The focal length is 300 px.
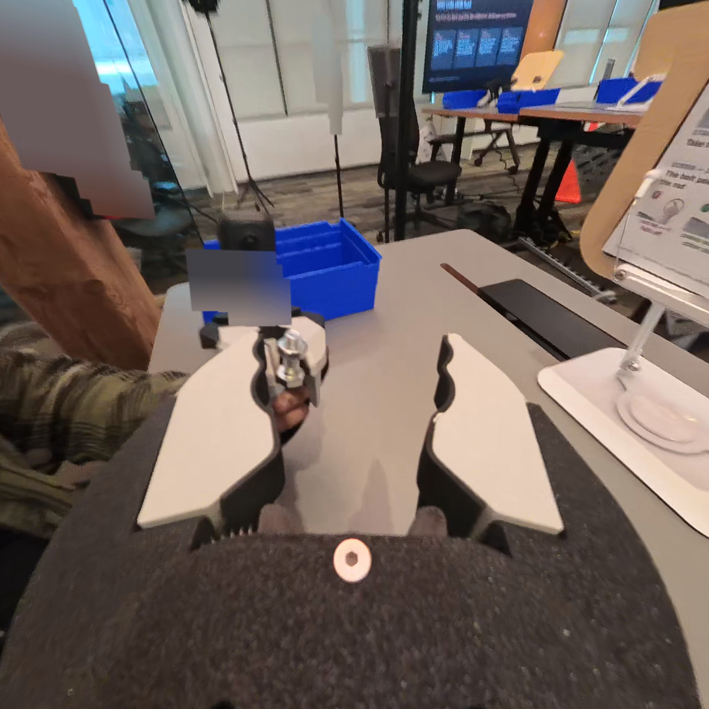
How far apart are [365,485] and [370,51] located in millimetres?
2126

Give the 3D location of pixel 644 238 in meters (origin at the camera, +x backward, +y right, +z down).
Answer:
(-0.287, 0.279, -0.112)

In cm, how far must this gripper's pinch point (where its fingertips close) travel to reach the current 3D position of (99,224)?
79.2

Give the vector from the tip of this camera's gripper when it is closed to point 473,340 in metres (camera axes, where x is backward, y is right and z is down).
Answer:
(-0.329, 0.188, -0.013)

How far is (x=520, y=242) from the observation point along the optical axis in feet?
7.80

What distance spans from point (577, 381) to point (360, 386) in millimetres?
289

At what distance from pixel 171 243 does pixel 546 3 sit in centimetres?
466.5

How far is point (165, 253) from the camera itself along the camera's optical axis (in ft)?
7.17

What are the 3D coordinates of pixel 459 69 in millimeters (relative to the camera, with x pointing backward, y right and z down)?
(-3352, 1184, -3214)

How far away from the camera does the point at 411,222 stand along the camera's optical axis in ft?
8.99

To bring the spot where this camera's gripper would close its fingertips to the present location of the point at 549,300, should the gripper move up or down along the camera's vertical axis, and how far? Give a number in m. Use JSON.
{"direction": "up", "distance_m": 0.089}

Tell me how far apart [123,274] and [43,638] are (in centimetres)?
85.8

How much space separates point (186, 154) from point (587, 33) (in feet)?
20.98

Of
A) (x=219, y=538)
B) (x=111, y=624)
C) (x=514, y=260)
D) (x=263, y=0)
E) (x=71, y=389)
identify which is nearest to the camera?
(x=111, y=624)

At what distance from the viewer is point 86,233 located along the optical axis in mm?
600

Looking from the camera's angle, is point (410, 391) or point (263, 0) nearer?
point (410, 391)

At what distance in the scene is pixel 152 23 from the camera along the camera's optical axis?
3.13 metres

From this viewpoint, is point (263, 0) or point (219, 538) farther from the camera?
point (263, 0)

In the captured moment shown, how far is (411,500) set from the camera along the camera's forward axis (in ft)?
0.98

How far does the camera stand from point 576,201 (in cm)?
310.6

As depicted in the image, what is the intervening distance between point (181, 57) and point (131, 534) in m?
5.08

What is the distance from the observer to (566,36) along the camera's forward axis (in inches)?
181.52

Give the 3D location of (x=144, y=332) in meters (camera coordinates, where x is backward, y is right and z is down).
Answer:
(-0.738, -0.521, -0.054)

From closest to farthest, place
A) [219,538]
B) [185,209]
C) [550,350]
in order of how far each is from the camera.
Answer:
[219,538]
[550,350]
[185,209]

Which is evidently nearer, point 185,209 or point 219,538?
point 219,538

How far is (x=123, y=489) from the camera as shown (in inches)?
2.47

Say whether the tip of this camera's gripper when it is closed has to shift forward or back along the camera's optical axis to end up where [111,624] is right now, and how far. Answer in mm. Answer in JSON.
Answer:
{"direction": "back", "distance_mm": 101}
